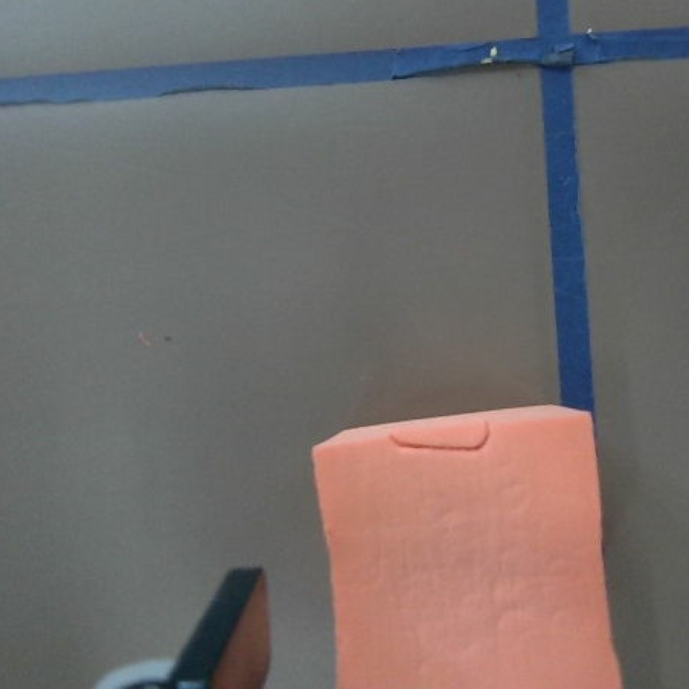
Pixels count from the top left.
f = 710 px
What is the current distance between the fingertips and the orange block? A rough figure will do. 0.02 metres.
